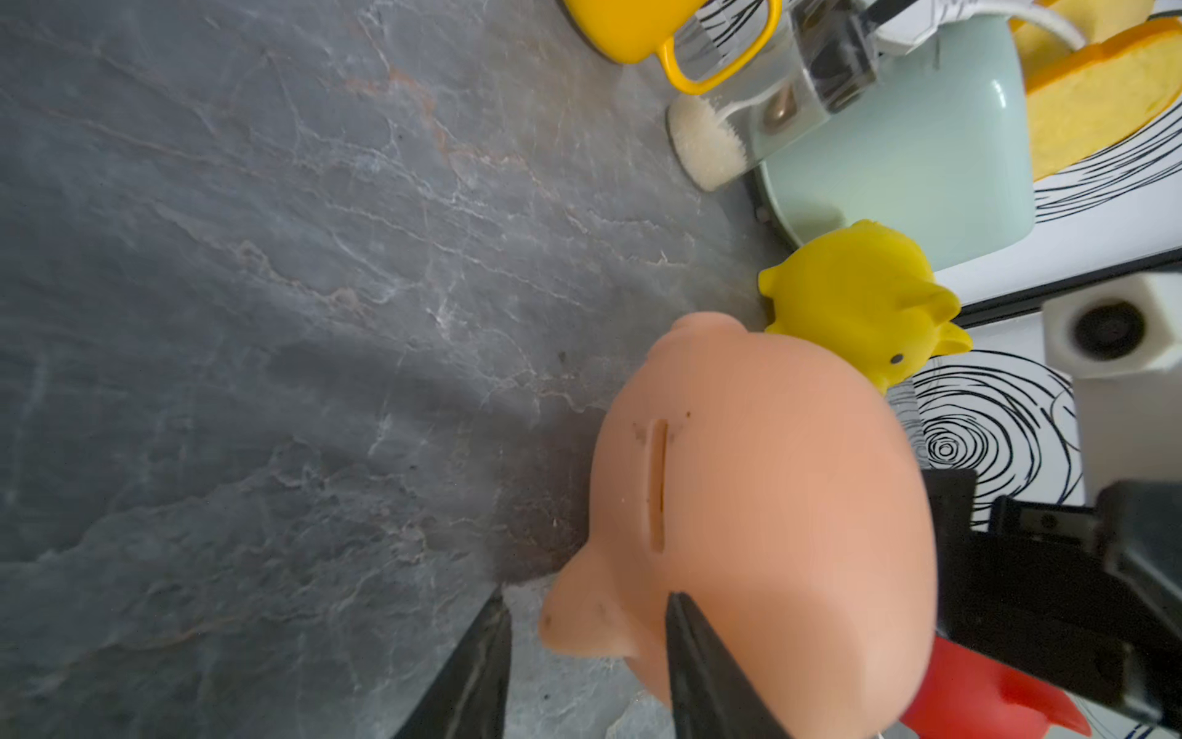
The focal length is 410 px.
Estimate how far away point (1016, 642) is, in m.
0.155
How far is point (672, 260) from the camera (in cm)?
25.1
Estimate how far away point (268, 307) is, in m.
0.107
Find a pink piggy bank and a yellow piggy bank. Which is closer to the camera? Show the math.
Pink piggy bank: pixel (761, 499), depth ~ 9.9 cm
Yellow piggy bank: pixel (856, 294), depth ~ 27.1 cm
Comparison: 9.9 < 27.1
Answer: pink piggy bank
